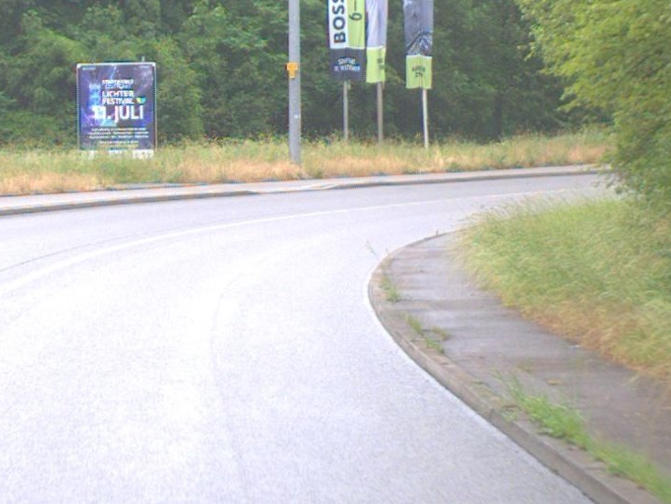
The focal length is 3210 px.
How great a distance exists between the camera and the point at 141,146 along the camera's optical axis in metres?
77.6

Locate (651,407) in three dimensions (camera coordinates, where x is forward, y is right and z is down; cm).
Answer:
(1972, 193, 94)

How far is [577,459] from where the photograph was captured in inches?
660

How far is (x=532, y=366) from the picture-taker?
23305mm

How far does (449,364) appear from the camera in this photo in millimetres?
24744

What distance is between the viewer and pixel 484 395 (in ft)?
72.3

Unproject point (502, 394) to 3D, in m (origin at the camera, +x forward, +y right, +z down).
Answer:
(20.83, 1.08, 0.92)

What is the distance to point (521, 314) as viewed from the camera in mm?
30228

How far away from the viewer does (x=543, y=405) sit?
19569 millimetres

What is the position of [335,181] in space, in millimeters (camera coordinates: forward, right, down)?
(74444, -19, -1615)

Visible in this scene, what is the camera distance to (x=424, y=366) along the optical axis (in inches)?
974

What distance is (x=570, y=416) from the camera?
60.0 feet
